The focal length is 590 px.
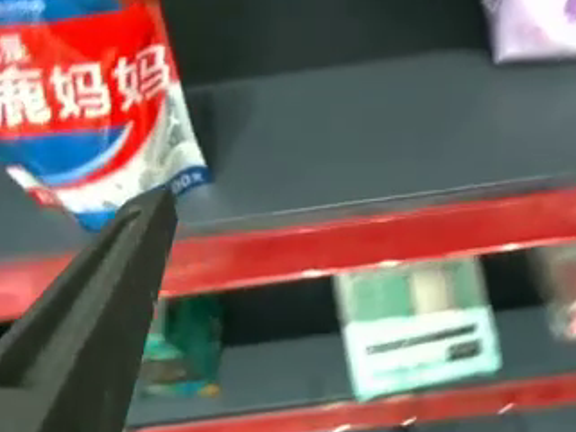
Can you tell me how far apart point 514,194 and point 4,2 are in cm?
29.7

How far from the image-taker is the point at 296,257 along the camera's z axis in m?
0.389

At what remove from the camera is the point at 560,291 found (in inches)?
27.86

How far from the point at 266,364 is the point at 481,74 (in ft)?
1.621

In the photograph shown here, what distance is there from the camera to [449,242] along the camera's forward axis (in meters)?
0.378

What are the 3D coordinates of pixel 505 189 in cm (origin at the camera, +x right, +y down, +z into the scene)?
(13.7, -1.7, 36.2)

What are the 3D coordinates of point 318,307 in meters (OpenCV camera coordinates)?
(0.043, 0.126, 0.807)

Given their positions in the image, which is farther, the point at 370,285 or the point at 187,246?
the point at 370,285

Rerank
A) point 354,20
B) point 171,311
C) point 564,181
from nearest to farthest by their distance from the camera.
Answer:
point 564,181, point 354,20, point 171,311

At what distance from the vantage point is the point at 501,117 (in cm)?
39.7

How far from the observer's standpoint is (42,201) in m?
0.422

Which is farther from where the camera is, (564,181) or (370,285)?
(370,285)

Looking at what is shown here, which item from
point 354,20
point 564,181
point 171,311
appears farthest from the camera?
point 171,311

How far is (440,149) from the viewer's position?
0.390m

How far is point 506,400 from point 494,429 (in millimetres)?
416

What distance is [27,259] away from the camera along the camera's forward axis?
40.7 centimetres

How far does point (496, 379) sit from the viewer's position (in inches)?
27.29

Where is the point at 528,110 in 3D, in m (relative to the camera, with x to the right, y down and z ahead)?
(0.166, -0.073, 0.396)

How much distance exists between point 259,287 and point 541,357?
38.8cm

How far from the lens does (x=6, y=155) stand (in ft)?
1.258

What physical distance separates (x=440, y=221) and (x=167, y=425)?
1.749 feet

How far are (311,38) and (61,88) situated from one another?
0.217m
